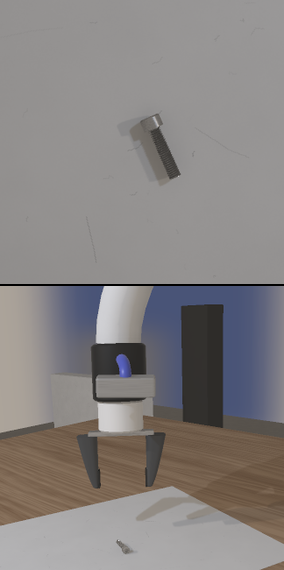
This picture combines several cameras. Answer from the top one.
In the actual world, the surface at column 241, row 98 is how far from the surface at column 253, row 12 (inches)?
1.5 inches

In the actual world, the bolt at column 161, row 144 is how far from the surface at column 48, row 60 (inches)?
2.5 inches

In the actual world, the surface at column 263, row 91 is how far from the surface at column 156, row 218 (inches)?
3.0 inches

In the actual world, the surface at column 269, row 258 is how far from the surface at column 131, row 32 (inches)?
4.9 inches

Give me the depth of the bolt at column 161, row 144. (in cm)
19.6 centimetres

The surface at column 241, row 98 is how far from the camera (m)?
0.202 metres

